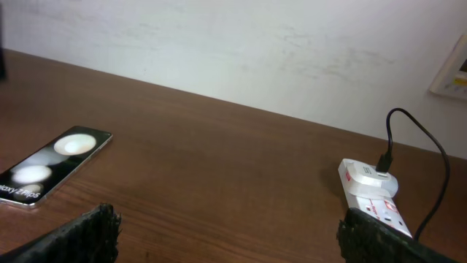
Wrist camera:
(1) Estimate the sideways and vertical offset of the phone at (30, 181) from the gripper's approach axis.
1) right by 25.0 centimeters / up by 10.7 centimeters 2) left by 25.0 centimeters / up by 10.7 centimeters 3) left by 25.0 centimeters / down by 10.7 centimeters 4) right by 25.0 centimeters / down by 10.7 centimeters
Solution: 3
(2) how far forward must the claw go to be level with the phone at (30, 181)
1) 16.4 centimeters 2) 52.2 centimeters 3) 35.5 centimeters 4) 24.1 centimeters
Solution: 1
